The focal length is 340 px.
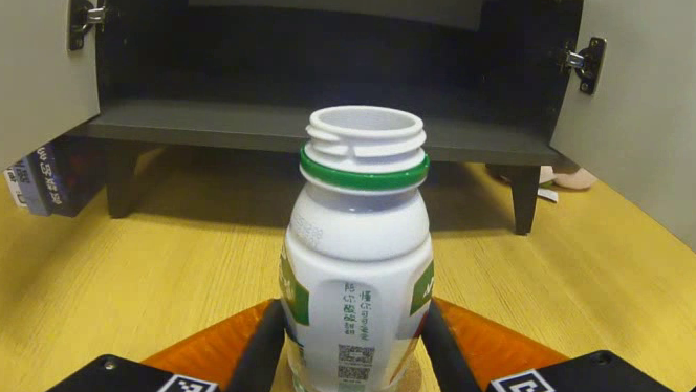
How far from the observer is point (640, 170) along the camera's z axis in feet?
0.587

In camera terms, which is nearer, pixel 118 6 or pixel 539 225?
pixel 118 6

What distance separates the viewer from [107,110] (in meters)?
0.242

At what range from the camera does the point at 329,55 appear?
44.7cm

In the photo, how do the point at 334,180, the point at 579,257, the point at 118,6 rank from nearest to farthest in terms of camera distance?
the point at 334,180, the point at 118,6, the point at 579,257

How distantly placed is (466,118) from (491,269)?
0.578 ft

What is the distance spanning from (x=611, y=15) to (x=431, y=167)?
332 millimetres

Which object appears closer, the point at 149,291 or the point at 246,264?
the point at 149,291

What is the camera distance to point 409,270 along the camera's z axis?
0.334ft

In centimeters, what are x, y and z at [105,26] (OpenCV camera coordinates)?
(-22.0, -15.8, 20.2)

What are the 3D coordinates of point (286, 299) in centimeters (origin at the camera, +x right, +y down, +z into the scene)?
(-2.3, 4.5, 11.9)

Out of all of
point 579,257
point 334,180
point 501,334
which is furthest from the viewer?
point 579,257

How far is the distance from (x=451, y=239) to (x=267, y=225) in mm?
193

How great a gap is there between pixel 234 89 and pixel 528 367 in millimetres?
360

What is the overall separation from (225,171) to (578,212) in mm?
491

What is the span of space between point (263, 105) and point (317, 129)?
0.738ft

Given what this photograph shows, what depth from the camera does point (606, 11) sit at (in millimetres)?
182

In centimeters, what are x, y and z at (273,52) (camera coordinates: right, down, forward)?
(-11.1, -23.1, 43.4)

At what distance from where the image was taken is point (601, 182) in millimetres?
473

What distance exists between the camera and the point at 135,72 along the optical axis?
29.2 cm

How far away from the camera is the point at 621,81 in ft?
0.617

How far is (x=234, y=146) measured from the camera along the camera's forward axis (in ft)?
0.800

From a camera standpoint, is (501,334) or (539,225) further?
(539,225)
